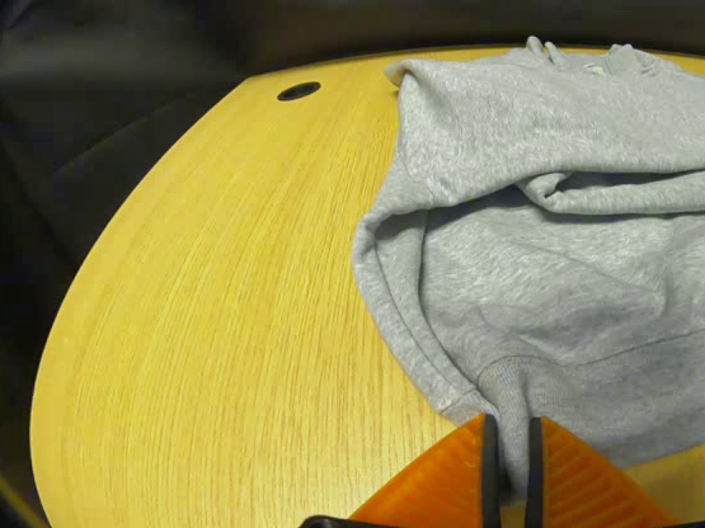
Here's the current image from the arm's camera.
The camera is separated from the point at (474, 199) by 0.217 metres.
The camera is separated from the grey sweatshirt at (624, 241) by 0.171 metres.
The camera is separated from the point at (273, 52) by 0.530 metres.
